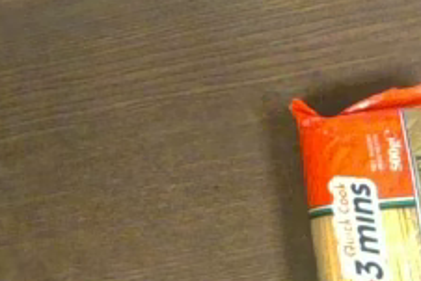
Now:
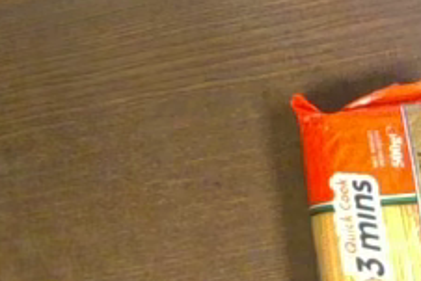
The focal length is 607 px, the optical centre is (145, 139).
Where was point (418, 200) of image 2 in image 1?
[416, 203]
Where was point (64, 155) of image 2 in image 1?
[64, 159]
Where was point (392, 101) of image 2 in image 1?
[390, 105]
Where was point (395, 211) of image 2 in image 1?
[394, 214]
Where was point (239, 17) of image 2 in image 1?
[238, 22]
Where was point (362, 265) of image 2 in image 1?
[361, 268]
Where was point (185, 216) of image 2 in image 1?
[185, 220]
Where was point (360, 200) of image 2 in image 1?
[359, 203]
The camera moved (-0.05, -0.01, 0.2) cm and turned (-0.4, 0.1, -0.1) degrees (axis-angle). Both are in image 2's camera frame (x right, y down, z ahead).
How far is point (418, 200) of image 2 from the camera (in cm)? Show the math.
Same point in image 1: (416, 203)
Lens distortion: small
Corrected for the turn = (416, 203) rotated by (0.4, -0.1, 0.1) degrees = (414, 199)
Parallax in x = 414 - 418 = -4 px, too small to triangulate
Estimated depth ≈ 32.0 cm
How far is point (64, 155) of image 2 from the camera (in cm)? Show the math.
Same point in image 1: (64, 159)
Lens distortion: small
Corrected for the turn = (64, 159) rotated by (0.4, -0.1, 0.1) degrees = (63, 155)
Parallax in x = 63 - 64 = -1 px, too small to triangulate
Estimated depth ≈ 40.7 cm
